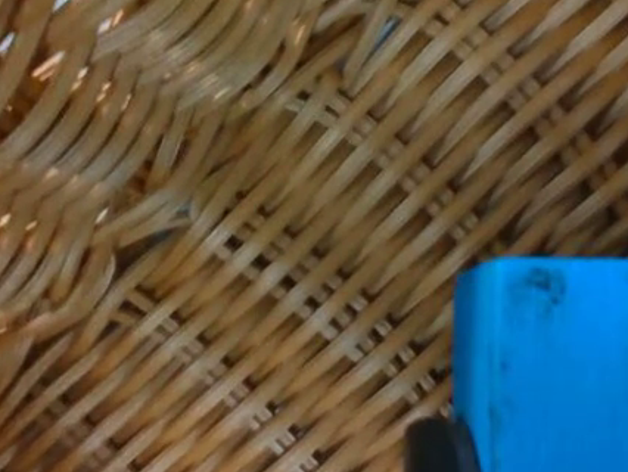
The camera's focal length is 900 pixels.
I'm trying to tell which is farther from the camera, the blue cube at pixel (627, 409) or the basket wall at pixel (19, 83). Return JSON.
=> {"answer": "basket wall"}
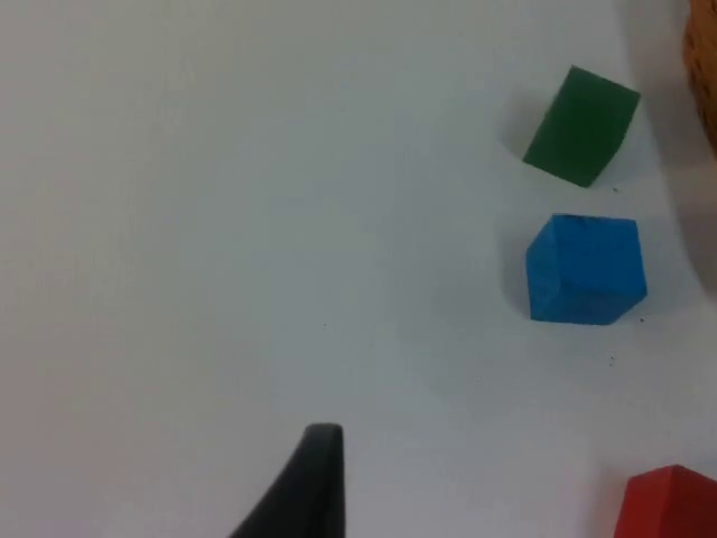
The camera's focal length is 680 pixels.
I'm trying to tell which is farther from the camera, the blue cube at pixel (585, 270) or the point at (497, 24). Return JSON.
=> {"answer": "point at (497, 24)"}
